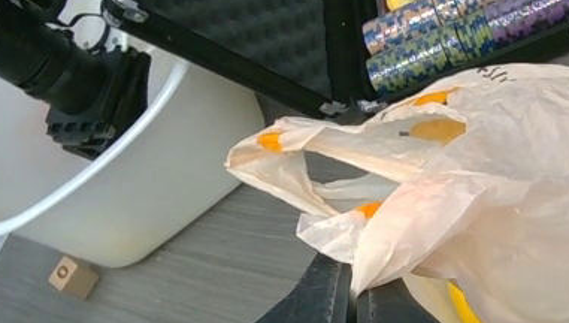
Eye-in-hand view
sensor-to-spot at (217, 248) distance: 60.5 cm
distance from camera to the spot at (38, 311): 71.0 cm
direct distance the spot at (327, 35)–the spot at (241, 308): 25.7 cm
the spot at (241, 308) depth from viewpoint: 55.3 cm
